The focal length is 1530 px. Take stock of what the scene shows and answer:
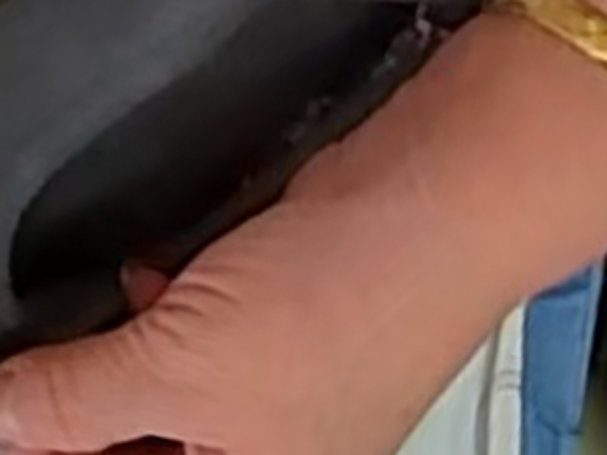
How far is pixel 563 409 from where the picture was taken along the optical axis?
0.41m

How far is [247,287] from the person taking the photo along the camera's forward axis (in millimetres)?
309

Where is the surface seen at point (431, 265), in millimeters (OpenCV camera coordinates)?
(25, 7, 303)

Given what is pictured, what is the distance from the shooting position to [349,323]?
0.995 ft

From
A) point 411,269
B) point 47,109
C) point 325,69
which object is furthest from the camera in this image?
point 325,69

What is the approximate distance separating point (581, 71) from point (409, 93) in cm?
4.2

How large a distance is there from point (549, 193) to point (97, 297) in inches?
4.57

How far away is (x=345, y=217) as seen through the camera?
1.021 ft

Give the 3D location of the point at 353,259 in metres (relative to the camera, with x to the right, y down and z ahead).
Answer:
(0.010, 0.006, 0.305)

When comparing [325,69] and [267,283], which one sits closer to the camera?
[267,283]

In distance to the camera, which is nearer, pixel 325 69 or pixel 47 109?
pixel 47 109

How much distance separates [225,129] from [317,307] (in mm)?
92

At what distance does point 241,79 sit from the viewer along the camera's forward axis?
381mm

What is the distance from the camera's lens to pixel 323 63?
0.39 meters

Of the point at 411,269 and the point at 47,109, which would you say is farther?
the point at 47,109

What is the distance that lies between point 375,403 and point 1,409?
83 mm

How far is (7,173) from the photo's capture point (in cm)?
33.6

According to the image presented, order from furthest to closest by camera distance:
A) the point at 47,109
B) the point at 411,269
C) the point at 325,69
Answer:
1. the point at 325,69
2. the point at 47,109
3. the point at 411,269

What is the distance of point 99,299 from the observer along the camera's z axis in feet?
1.19

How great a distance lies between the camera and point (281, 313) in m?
0.30

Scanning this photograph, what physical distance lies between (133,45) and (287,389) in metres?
0.08

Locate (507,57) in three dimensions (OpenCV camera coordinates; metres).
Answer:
(0.041, -0.034, 0.313)

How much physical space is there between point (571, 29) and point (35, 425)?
5.45 inches
